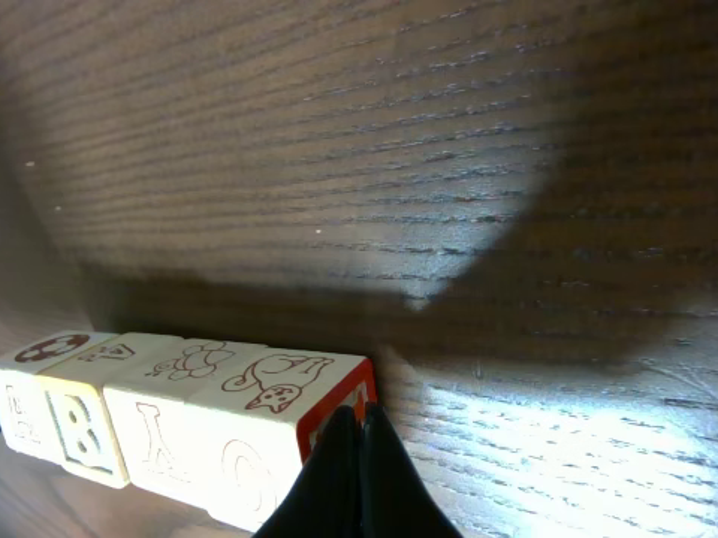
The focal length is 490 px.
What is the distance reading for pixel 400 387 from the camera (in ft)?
0.36

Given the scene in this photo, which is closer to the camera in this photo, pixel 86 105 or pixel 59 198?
pixel 86 105

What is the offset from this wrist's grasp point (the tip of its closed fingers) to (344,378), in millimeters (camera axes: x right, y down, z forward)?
(-1, -11, 9)

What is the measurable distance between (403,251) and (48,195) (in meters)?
0.13

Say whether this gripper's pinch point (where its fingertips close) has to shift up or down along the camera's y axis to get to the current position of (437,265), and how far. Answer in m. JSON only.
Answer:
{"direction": "up", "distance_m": 0.035}

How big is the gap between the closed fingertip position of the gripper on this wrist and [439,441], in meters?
0.03

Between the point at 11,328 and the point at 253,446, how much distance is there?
0.18 m

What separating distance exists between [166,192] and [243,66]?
4.3cm

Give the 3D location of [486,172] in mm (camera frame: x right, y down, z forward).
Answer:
(22, -17, 85)

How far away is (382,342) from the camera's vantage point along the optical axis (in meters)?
0.11

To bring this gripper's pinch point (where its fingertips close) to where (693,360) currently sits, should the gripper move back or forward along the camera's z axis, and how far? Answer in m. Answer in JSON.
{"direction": "back", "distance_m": 0.017}

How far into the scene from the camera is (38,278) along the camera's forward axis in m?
0.18

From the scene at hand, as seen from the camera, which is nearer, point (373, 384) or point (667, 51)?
point (667, 51)

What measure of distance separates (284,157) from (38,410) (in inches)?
4.03

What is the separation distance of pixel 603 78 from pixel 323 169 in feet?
0.17

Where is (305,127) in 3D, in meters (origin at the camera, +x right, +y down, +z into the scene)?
(-0.011, -0.029, 0.099)

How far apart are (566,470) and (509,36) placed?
0.08 m

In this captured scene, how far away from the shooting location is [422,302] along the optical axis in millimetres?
99

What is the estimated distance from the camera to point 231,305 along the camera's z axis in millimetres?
129

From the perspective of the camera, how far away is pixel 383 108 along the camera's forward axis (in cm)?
9.0

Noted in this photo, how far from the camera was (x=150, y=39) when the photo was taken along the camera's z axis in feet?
0.37

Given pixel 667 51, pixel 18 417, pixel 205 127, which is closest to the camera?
pixel 667 51

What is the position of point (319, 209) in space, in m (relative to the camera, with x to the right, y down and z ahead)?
(-0.009, -0.013, 0.104)

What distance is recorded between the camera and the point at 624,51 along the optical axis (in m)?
0.07

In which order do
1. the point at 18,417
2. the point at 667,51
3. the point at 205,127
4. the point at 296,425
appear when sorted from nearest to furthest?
the point at 667,51
the point at 296,425
the point at 205,127
the point at 18,417

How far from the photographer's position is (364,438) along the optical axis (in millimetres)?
79
